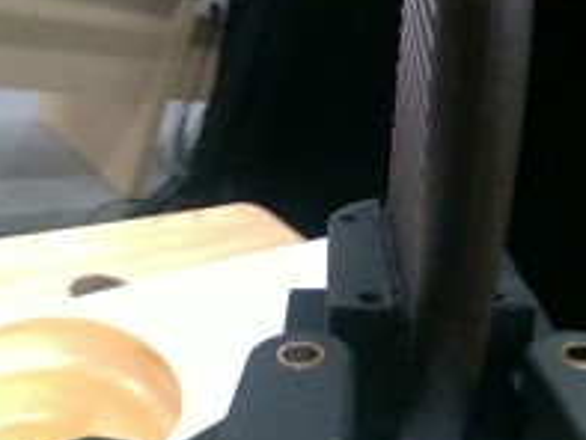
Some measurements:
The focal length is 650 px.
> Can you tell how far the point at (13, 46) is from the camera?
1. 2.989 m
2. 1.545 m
2. 1.545 m
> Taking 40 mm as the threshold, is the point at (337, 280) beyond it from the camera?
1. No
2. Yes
2. Yes
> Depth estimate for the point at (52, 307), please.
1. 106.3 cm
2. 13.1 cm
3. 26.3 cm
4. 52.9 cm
3. 26.3 cm
